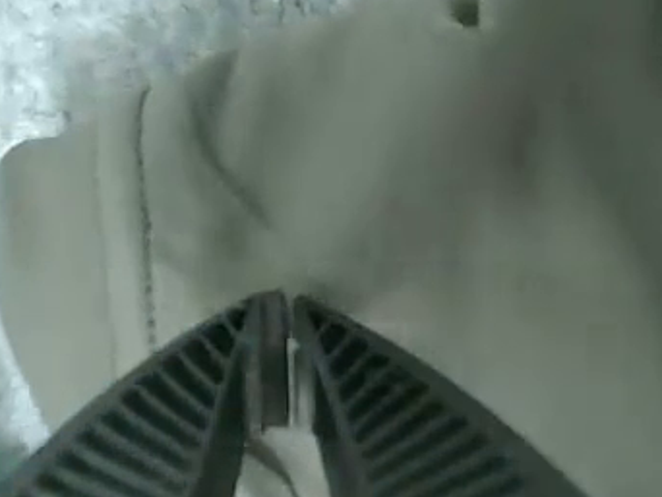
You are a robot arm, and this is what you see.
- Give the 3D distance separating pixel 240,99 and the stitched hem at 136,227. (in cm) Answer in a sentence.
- A string stretched from pixel 240,99 to the stitched hem at 136,227 would measure 2.9 centimeters.
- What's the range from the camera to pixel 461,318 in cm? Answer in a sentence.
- In camera coordinates, pixel 461,318 has a depth of 14.9 centimeters.
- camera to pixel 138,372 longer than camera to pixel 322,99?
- nope
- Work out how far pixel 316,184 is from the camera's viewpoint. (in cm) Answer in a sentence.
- The distance from the camera to pixel 316,184 comes out to 14.8 centimeters.
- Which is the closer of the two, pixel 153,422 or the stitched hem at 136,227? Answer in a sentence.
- The nearer to the camera, of pixel 153,422 and the stitched hem at 136,227, is pixel 153,422.
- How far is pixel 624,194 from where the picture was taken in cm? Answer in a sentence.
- The image puts pixel 624,194 at a depth of 14.2 centimeters.
